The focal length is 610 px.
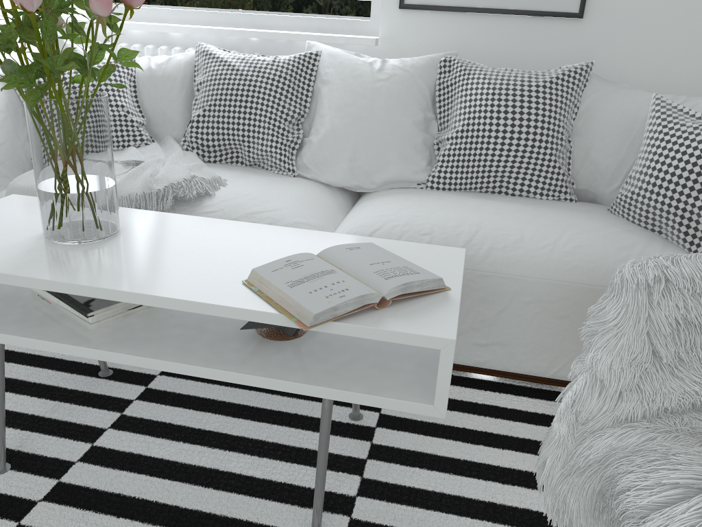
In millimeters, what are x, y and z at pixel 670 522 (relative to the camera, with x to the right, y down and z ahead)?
(398, 323, 759)

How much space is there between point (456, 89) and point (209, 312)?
1.41 metres

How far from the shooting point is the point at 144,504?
1.32m

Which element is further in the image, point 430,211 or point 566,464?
point 430,211

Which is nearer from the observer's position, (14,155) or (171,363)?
(171,363)

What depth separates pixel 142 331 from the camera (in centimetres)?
126

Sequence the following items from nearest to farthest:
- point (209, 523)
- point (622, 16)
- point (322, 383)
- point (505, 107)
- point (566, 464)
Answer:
1. point (566, 464)
2. point (322, 383)
3. point (209, 523)
4. point (505, 107)
5. point (622, 16)

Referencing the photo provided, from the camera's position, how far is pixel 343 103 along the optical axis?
2.17 metres

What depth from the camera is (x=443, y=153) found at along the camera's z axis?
208 centimetres

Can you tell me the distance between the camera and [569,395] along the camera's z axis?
0.98 m

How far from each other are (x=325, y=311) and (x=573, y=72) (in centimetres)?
149

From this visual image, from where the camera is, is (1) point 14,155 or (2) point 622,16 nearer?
(1) point 14,155

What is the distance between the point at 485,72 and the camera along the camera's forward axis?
2127 mm

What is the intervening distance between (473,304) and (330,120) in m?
0.87

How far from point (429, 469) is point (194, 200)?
42.4 inches

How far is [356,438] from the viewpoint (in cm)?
156

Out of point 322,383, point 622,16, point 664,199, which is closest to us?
point 322,383

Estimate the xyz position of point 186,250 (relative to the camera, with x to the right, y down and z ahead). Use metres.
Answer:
(-0.36, -0.03, 1.33)

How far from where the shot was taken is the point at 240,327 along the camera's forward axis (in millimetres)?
1300

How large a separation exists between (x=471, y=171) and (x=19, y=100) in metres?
1.59

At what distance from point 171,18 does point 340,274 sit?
2207 mm

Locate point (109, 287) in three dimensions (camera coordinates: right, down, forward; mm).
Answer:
(-451, 44, 1136)

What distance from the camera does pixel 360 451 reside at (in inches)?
59.6
